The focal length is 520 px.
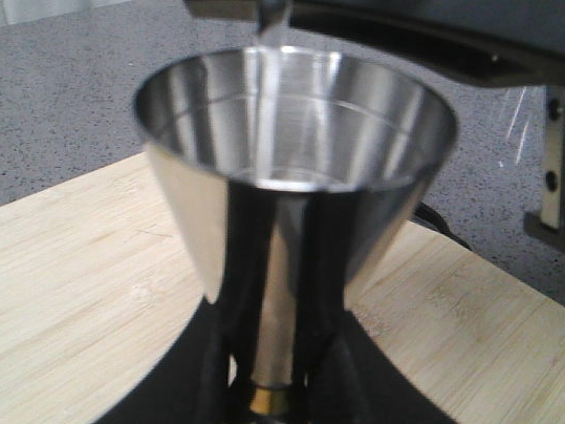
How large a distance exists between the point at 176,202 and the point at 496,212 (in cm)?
30.9

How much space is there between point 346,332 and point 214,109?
49mm

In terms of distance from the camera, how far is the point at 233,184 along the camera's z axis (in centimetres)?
6.4

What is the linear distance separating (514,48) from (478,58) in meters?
0.030

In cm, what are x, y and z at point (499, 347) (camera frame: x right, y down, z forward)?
(9.7, 6.0, 23.9)

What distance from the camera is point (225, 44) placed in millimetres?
541

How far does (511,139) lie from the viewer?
419mm

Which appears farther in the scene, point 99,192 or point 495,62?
point 99,192

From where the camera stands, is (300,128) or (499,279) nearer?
(300,128)

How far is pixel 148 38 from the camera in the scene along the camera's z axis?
541 millimetres

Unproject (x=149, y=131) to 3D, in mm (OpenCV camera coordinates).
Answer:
(-21, -13, 82)

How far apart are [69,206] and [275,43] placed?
9.19 inches

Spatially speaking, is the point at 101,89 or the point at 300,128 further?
the point at 101,89

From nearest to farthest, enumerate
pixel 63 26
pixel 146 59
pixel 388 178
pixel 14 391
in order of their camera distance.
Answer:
pixel 388 178
pixel 14 391
pixel 146 59
pixel 63 26

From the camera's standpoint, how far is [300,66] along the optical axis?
105mm

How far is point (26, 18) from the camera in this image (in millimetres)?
555

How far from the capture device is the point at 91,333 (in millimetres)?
231

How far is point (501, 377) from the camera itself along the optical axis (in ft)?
0.746

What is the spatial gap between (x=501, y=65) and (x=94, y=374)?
7.50 inches

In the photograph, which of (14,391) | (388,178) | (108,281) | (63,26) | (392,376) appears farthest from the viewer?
(63,26)

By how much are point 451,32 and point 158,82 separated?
50mm

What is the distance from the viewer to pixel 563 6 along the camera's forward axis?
0.255 ft

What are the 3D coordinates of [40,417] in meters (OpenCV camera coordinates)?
(-0.092, 0.077, 0.201)
